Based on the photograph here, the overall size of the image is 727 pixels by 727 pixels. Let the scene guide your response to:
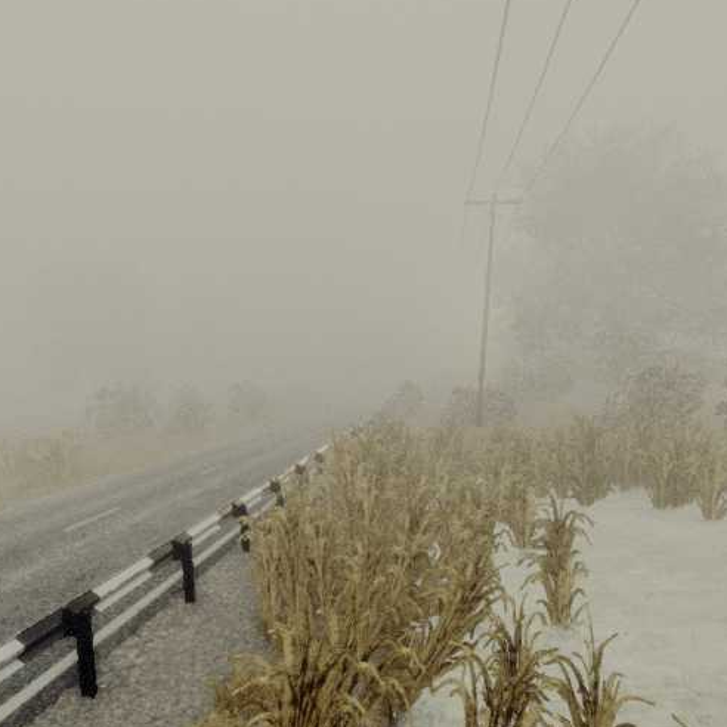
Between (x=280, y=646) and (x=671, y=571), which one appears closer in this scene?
(x=280, y=646)

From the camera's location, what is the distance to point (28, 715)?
4.34 metres

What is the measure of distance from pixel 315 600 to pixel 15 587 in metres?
4.60

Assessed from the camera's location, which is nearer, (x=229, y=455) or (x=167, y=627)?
(x=167, y=627)

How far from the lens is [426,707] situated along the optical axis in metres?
4.78

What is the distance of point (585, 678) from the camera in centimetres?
549

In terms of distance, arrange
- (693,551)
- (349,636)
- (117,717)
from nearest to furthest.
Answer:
(349,636)
(117,717)
(693,551)

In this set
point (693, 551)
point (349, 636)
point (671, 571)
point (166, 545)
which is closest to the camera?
point (349, 636)

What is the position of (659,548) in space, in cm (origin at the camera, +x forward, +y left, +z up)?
(895, -594, -375)

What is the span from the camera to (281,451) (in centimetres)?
1991

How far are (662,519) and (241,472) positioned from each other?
477 inches

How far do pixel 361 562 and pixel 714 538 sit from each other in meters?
8.45

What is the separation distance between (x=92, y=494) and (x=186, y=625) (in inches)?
370

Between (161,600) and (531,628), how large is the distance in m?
5.46

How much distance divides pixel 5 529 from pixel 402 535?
30.6 feet

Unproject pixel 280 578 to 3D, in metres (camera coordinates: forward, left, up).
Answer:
(5.88, 1.06, -2.78)

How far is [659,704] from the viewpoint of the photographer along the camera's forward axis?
16.3 feet

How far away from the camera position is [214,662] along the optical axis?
5.13 metres

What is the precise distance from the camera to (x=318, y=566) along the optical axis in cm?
611

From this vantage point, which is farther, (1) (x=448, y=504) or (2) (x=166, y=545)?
(1) (x=448, y=504)
